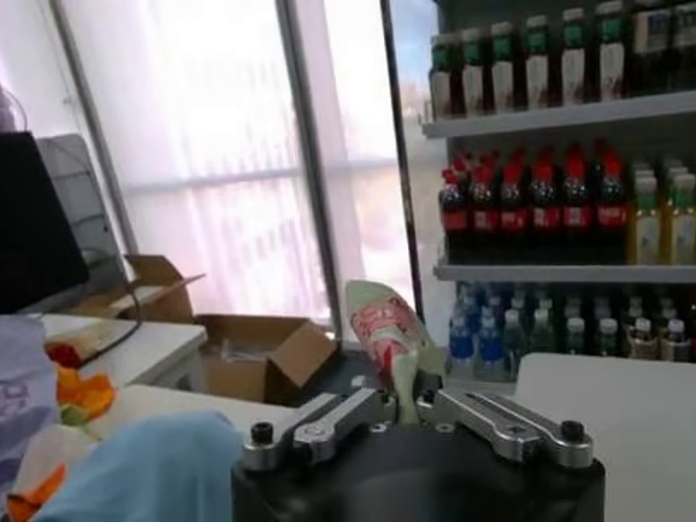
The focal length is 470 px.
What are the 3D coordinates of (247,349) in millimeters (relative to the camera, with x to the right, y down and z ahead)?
(-487, 432, 2300)

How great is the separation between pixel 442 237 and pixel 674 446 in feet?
2.74

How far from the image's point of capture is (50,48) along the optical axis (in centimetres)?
223.7

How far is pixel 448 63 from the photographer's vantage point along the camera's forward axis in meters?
1.06

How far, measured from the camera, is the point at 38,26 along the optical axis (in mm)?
2215

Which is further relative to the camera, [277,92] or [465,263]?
[277,92]

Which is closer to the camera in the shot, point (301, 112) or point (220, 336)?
point (301, 112)

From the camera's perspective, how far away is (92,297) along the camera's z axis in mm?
2392

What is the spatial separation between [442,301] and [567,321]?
1.357ft

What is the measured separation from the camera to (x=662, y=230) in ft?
3.19

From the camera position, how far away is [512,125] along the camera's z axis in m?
1.03

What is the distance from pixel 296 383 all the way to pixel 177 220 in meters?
1.03

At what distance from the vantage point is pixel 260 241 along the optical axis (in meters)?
2.21

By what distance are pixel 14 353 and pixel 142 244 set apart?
74.16 inches

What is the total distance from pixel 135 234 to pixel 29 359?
1.91 m

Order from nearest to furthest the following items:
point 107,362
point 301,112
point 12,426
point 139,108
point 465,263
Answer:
point 12,426, point 107,362, point 465,263, point 301,112, point 139,108

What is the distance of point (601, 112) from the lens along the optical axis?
0.95 metres

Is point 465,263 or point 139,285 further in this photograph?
point 139,285

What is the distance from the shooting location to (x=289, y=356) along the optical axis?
1981mm

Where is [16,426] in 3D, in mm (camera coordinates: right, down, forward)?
(-408, 203, 593)

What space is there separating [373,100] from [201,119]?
80.7 centimetres

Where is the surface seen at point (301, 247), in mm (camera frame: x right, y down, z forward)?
(-209, -61, 2142)

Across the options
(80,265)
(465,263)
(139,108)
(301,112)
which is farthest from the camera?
(139,108)
